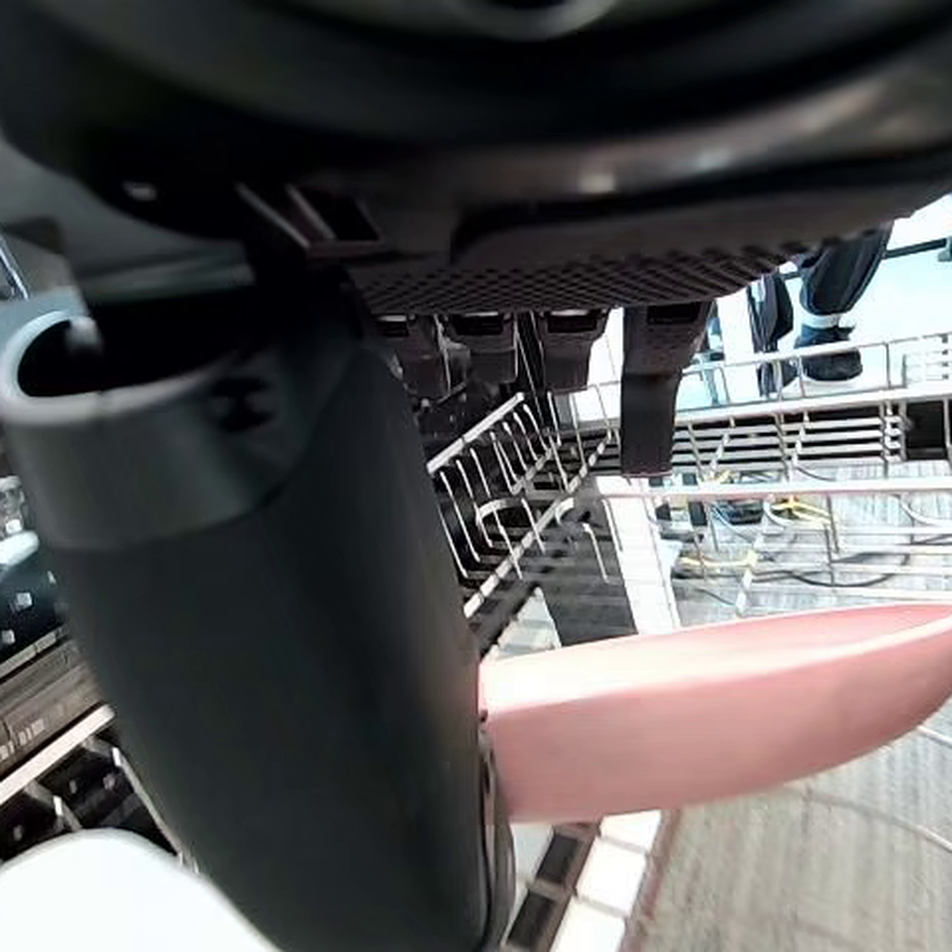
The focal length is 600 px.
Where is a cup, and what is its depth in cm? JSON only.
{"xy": [734, 707], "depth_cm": 10.5}
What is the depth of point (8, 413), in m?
0.046
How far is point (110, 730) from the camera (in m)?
0.248
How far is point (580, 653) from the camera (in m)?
0.113
